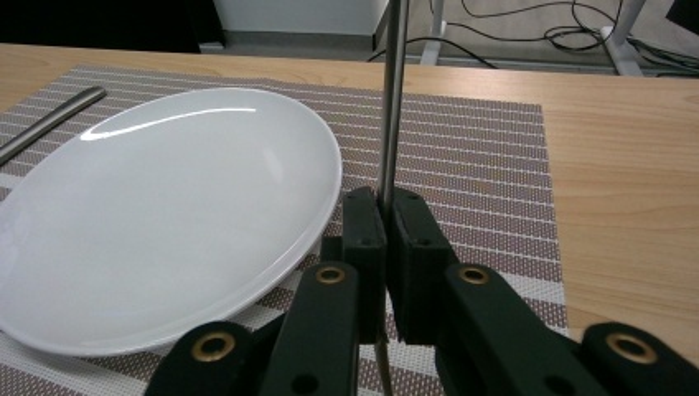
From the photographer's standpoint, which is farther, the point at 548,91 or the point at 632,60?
the point at 632,60

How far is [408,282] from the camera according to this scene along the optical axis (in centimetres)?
7.6

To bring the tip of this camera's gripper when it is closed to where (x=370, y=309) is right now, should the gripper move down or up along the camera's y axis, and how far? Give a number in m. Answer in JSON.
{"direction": "down", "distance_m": 0.018}

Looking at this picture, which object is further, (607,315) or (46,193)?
(46,193)

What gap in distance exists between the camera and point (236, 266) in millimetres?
182

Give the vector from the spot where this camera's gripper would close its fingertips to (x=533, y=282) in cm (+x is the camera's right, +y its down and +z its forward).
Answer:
(7.9, 3.4, 5.8)

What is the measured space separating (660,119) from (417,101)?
164 mm

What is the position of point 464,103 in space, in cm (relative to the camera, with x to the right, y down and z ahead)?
(8.7, -7.2, 27.1)

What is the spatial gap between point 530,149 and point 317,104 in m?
0.158

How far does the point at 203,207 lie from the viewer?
0.214m

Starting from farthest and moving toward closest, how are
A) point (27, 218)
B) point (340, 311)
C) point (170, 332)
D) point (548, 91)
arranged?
1. point (548, 91)
2. point (27, 218)
3. point (170, 332)
4. point (340, 311)

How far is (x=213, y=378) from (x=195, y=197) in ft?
0.617

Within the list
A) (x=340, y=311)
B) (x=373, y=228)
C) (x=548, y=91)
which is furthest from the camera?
(x=548, y=91)

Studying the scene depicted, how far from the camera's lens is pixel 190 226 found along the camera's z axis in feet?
0.671

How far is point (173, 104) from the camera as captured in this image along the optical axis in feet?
0.898

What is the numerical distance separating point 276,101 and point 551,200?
0.192 m

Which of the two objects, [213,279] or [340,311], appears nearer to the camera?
[340,311]

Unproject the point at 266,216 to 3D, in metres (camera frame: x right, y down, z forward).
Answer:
(-0.047, 0.011, 0.204)

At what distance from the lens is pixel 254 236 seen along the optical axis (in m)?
0.195

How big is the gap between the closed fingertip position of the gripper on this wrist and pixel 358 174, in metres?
0.118

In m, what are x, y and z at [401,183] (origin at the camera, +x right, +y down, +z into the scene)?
(0.032, -0.008, 0.219)

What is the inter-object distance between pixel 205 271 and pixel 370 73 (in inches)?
8.48

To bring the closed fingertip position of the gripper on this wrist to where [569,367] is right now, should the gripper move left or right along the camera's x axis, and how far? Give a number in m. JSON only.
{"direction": "right", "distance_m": 0.022}

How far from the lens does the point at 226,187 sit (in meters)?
0.224

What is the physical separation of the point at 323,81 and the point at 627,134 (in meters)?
0.226

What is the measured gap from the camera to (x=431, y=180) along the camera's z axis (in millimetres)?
220

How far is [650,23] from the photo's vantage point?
5.460 ft
